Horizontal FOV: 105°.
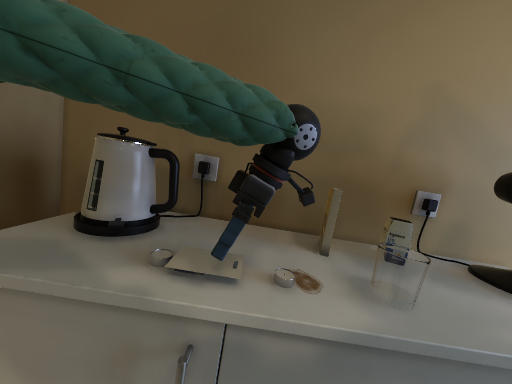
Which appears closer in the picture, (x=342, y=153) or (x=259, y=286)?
(x=259, y=286)

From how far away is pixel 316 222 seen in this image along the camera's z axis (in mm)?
699

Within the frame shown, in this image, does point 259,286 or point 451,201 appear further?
point 451,201

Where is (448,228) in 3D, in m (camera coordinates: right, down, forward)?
(0.679, 0.129, 0.695)

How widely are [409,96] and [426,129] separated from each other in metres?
0.12

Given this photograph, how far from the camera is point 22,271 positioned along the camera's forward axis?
28.3cm

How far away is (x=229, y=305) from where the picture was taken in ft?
0.93

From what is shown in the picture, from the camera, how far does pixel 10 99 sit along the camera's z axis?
1.715ft

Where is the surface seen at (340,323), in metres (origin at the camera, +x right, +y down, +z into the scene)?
(0.122, 0.190, 0.284)

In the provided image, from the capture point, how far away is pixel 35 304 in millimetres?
289

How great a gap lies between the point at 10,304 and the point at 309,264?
1.685 feet

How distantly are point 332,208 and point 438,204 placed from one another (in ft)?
1.52

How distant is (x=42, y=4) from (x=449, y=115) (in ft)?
3.13

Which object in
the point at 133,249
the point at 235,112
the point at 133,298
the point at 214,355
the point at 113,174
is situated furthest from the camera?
the point at 113,174

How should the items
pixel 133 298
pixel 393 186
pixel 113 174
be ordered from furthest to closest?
pixel 393 186
pixel 113 174
pixel 133 298

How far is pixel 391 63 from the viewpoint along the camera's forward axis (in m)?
0.63

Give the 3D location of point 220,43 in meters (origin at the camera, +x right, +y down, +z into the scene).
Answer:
(-0.114, -0.475, 0.630)

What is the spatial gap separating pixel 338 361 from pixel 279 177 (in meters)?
0.29

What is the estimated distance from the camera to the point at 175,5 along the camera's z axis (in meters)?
0.62

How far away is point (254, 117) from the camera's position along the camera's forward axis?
24.8 centimetres

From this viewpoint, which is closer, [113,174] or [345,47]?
[113,174]

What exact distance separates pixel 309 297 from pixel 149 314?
0.822ft

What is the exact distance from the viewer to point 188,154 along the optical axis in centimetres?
67.5
